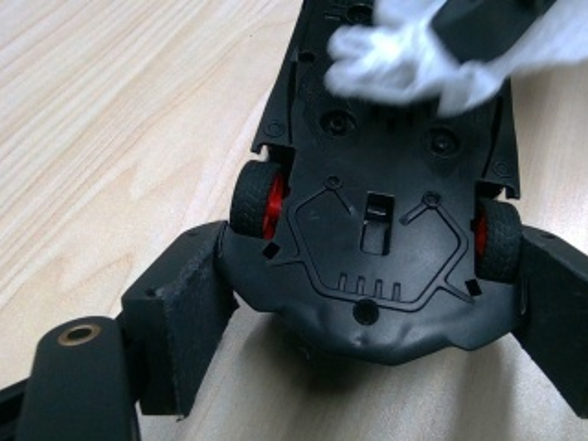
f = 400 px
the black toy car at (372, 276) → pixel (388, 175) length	2.3 cm
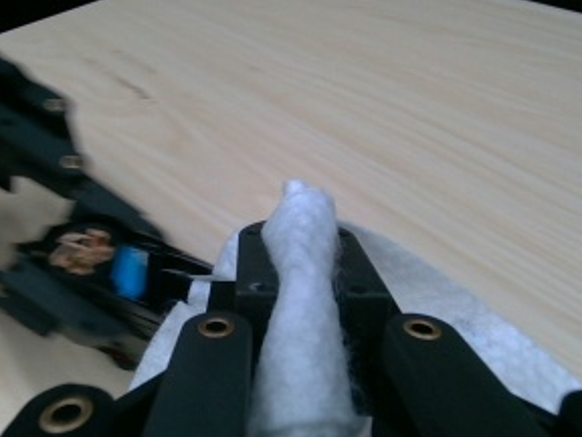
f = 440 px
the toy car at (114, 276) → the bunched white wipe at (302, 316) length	7.4 cm
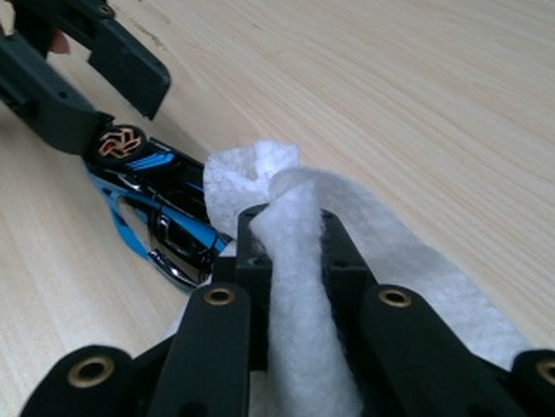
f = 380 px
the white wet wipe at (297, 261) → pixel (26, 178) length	20.6 cm
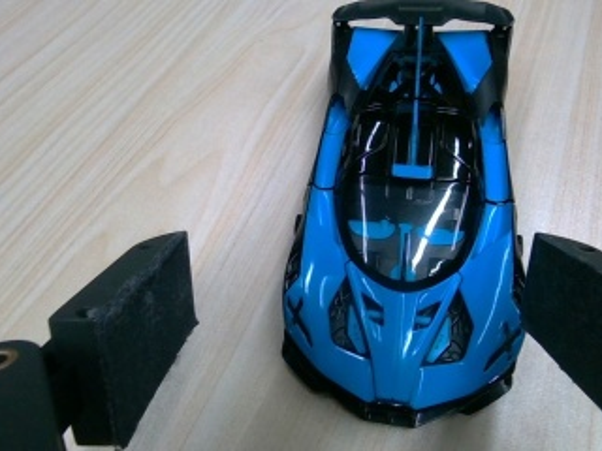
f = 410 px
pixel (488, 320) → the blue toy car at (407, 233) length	3.3 cm
